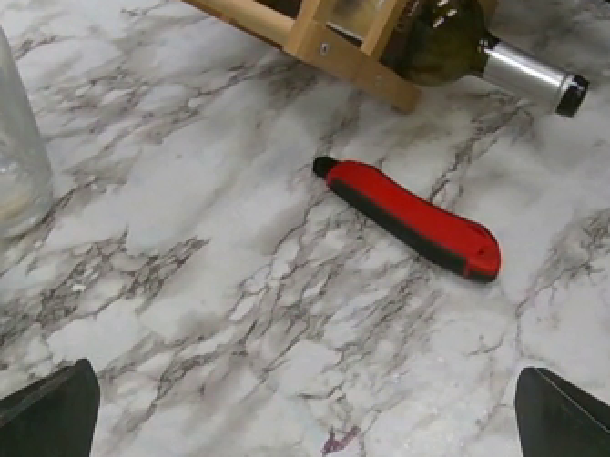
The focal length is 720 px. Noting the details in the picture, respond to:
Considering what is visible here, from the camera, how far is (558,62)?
0.638 metres

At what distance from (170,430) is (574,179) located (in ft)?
1.175

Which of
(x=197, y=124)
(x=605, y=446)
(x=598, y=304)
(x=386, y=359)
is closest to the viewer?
(x=605, y=446)

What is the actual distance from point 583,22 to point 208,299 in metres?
0.452

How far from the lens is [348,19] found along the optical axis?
1.686ft

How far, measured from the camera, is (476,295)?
484 millimetres

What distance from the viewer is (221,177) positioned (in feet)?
1.769

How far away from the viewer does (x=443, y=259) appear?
487 millimetres

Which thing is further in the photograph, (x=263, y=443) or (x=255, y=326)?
(x=255, y=326)

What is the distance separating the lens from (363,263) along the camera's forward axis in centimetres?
49.6

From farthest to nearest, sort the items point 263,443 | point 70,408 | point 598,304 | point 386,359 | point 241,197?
point 241,197
point 598,304
point 386,359
point 263,443
point 70,408

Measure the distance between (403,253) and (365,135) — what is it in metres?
0.116

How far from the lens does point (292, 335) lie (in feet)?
1.506

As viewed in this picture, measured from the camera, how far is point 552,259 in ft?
1.658

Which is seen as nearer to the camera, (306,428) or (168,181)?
(306,428)

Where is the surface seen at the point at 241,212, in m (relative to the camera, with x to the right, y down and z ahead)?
(-0.045, -0.011, 0.519)

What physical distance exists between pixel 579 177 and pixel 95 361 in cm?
38.4

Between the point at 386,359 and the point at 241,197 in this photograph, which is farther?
the point at 241,197

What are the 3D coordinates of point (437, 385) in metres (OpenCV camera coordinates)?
(0.084, 0.099, 0.441)

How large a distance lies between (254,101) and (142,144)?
3.83 inches

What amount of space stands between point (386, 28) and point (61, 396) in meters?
0.394

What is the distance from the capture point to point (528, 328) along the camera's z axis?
470 mm

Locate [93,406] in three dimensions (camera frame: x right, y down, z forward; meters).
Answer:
(-0.044, 0.038, 0.149)
